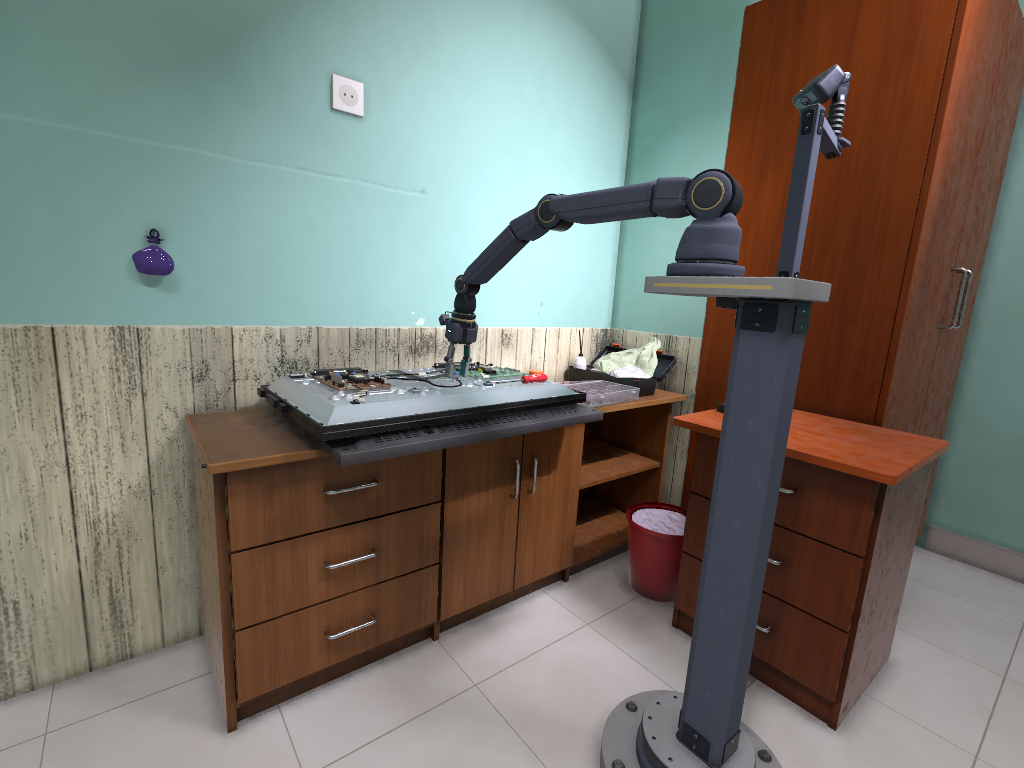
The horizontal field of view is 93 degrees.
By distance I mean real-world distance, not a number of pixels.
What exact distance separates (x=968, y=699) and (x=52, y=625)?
2.22 metres

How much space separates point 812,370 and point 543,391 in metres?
0.86

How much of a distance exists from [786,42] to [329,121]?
4.530 ft

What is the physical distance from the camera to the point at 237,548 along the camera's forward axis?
95.0 centimetres

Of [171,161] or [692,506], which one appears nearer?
[171,161]

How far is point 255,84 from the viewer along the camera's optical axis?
1.15 meters

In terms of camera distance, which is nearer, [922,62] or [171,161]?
[171,161]

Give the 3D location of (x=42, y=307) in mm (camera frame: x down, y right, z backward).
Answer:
(-157, -962, -995)

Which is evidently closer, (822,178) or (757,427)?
(757,427)

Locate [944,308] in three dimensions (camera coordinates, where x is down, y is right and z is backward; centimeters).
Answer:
(-24.4, 139.7, -156.7)

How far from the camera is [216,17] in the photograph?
42.69 inches

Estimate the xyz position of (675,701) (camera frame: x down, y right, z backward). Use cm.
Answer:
(67.8, 34.9, -103.6)

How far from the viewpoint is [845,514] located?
1054 mm

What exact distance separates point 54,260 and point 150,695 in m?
0.97

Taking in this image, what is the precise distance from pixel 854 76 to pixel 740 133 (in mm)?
324

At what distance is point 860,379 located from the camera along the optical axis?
54.83 inches

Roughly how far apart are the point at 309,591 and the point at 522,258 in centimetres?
122.4

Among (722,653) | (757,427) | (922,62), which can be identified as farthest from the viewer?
(922,62)

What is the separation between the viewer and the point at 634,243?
1.97 meters

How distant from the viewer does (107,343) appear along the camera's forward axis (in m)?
1.07

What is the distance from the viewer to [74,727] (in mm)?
1015

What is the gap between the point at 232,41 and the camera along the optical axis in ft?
3.64

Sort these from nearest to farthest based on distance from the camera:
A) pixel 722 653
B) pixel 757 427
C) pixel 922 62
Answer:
pixel 757 427 → pixel 722 653 → pixel 922 62
